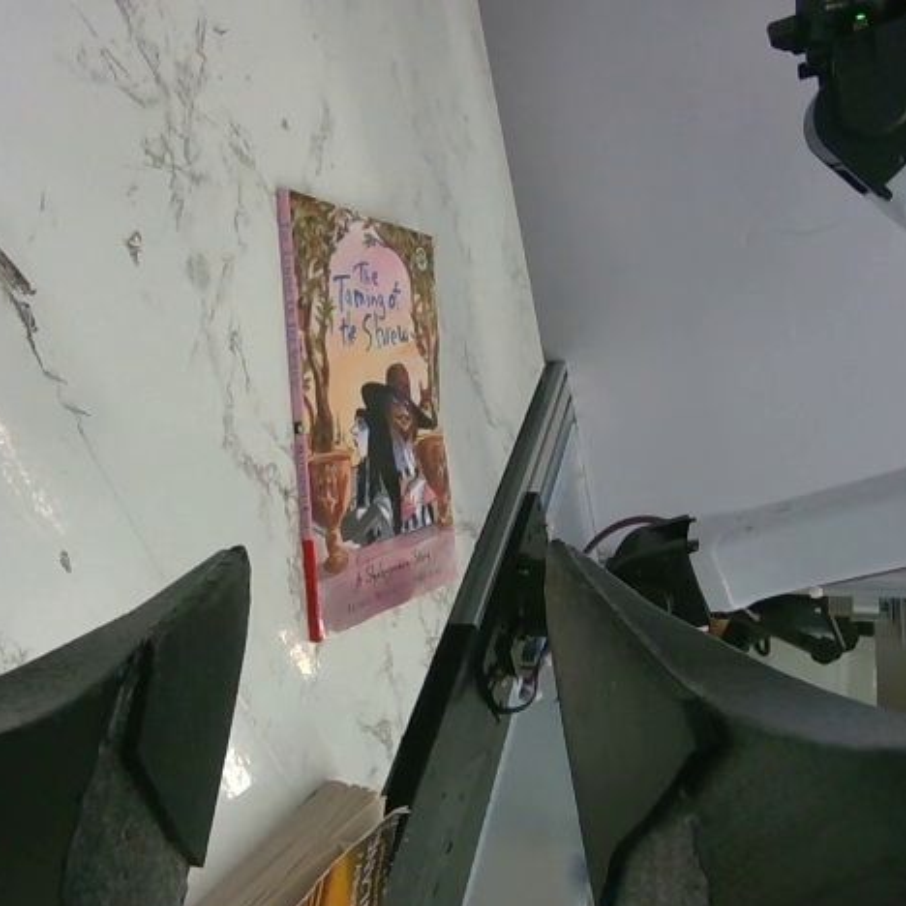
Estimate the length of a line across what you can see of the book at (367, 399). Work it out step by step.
True span ≈ 19.6 cm
Edge pixels: (354, 212), (383, 610)
Apparent span = sqrt((383 - 354)^2 + (610 - 212)^2) = 399 px
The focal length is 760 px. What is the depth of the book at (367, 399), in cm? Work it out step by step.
Distance = focal length * true span / apparent span = 760 * 19.6 / 399 = 37.3 cm
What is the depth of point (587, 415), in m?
0.843
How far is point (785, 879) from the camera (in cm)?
6.1
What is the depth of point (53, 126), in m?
0.217
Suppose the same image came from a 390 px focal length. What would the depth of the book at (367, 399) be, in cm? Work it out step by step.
Distance = focal length * true span / apparent span = 390 * 19.6 / 399 = 19.2 cm
